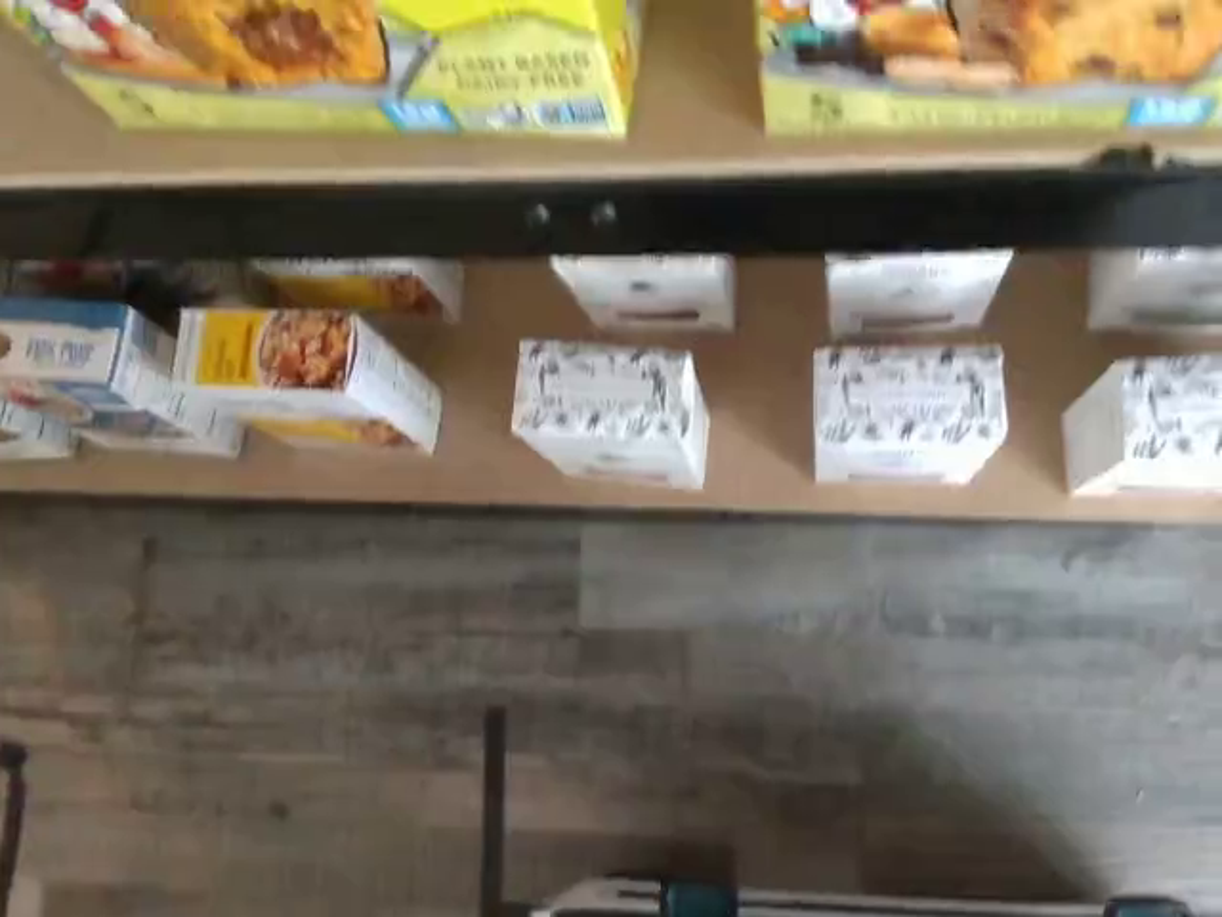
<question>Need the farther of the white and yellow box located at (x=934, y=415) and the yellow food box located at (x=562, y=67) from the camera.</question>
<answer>the white and yellow box</answer>
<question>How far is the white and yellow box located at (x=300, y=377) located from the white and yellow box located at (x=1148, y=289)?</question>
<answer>approximately 23.9 in</answer>
